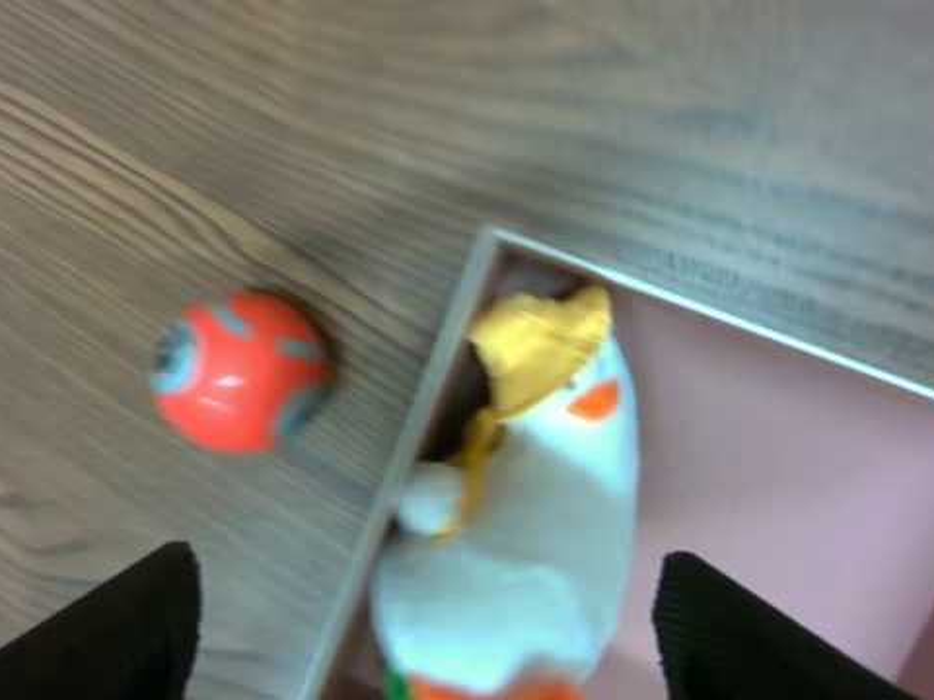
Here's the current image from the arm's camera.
[request] A gripper heading camera-right to come level with the red ball halts here. Which error is this, overshot or stopped short?
[reply] overshot
[request] Which of the plush duck or the red ball would a right-to-left scan of the image pass over first?
[reply] the plush duck
[request] Would the box @ (839, 483) appear on the right or left if this photo were shown mirrored?
[reply] left
[request] If you crop this photo a little at a time from the top edge, which of the red ball or the plush duck gets cut off first?
[reply] the red ball
